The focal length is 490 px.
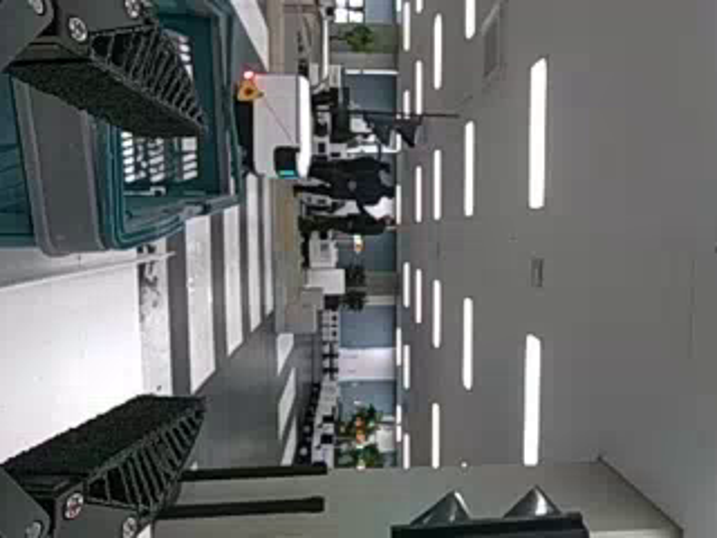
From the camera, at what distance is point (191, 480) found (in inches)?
106.80

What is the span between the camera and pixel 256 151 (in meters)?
3.641

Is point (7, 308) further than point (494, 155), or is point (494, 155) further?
point (494, 155)

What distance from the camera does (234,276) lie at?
4347 millimetres

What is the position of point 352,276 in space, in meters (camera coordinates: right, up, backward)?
(-0.129, -0.198, -12.363)

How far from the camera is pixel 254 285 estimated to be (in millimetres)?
5241

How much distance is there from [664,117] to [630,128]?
31.7 cm

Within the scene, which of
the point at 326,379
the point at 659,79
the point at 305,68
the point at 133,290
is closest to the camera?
the point at 133,290

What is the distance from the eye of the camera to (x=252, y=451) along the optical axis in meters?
5.051

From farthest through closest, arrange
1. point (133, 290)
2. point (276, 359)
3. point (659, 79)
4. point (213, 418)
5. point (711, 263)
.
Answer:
point (276, 359) > point (213, 418) > point (659, 79) > point (711, 263) > point (133, 290)

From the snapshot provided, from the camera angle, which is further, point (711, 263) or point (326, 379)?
point (326, 379)

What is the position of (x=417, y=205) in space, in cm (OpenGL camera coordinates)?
(125.9, 134.8, -1021.0)

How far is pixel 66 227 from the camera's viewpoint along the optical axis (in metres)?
0.246

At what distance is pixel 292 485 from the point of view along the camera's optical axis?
294.4 cm

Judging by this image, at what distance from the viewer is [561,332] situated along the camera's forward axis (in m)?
3.761

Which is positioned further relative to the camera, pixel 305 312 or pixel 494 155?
pixel 305 312

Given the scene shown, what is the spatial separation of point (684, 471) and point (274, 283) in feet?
16.890

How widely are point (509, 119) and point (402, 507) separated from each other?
12.736 feet

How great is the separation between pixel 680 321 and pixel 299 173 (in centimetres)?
273.3

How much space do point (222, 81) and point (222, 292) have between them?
141.38 inches

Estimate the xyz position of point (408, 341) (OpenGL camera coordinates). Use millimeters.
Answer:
(1175, -1687, -11235)

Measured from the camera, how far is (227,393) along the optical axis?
4099 mm

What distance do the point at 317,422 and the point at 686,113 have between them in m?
9.151
